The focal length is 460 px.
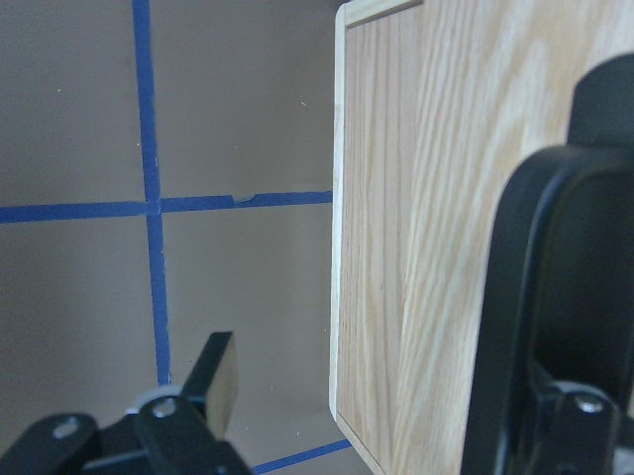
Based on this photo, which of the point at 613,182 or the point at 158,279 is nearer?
the point at 613,182

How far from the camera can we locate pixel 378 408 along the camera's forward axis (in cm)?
33.0

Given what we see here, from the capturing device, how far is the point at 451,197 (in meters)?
0.238

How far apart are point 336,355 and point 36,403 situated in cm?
22.0

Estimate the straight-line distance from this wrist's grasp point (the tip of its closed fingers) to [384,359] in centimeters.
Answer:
16.7

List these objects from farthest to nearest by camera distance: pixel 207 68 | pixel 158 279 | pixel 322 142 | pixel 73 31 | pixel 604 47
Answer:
1. pixel 322 142
2. pixel 158 279
3. pixel 207 68
4. pixel 73 31
5. pixel 604 47

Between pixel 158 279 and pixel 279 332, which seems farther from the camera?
pixel 279 332

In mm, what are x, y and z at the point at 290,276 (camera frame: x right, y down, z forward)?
(-27, 32, 368)

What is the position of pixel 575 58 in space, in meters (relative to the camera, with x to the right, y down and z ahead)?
(0.092, -0.065, 0.170)

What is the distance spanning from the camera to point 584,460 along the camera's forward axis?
0.079 metres

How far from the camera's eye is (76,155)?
286 millimetres

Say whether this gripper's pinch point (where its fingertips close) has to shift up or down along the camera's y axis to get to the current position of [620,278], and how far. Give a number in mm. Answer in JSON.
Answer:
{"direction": "up", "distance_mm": 28}

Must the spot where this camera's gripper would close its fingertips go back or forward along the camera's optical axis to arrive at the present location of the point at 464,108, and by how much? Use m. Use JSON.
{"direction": "forward", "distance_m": 0.064}

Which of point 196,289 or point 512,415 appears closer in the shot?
point 512,415

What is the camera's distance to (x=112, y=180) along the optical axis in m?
0.298

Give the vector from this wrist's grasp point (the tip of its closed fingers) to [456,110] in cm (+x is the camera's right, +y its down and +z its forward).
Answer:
(5.3, -10.1, 6.9)

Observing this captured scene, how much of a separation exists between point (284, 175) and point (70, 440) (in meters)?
0.267

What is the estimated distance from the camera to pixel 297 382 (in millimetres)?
395

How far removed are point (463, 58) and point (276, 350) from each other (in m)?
0.261

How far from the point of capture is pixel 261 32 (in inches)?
12.32

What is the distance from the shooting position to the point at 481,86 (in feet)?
0.697

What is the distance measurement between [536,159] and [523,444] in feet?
0.249

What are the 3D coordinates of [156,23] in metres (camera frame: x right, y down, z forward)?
(-0.105, -0.132, 0.286)

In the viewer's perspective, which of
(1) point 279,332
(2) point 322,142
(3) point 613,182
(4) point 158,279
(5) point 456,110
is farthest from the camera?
(1) point 279,332

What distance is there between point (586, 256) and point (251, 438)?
343 millimetres

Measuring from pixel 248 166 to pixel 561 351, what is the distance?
25.2 cm

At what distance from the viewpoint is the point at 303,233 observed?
363 mm
